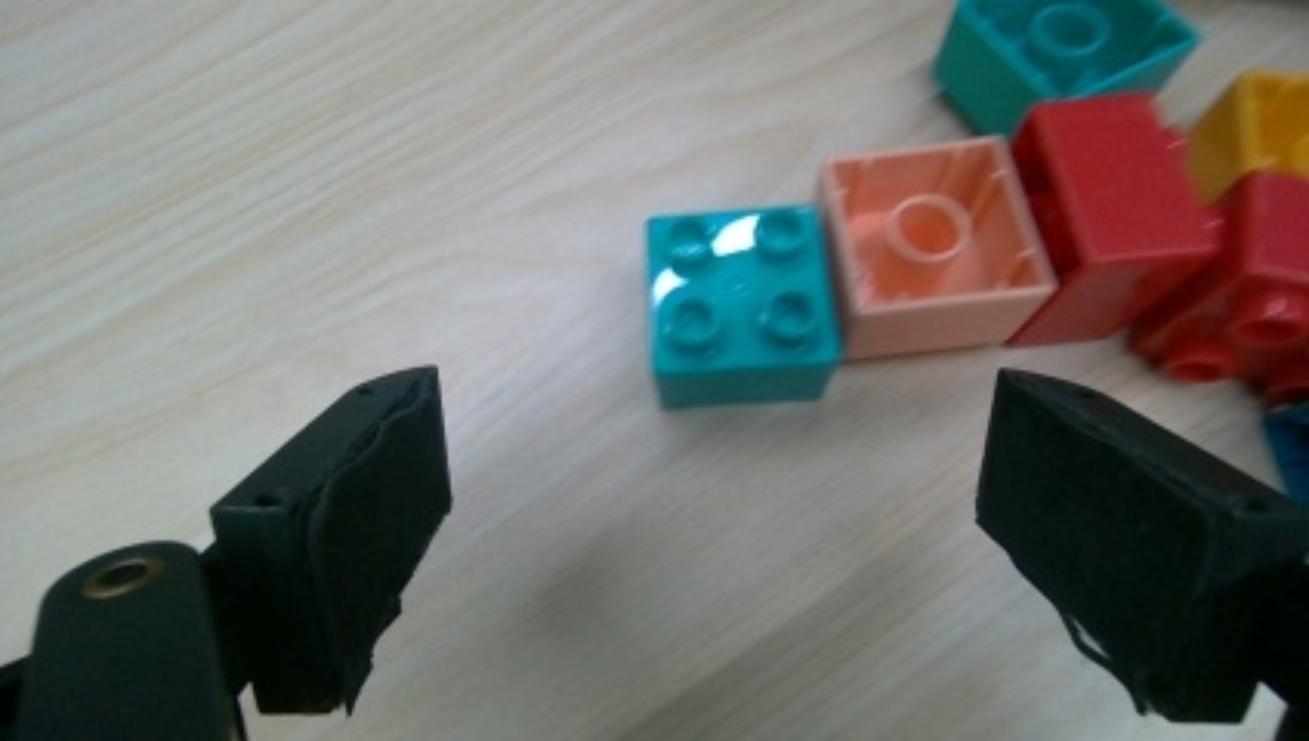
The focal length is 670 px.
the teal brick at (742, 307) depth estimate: 117 millimetres.
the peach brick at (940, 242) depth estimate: 118 millimetres.
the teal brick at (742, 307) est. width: 31 millimetres.
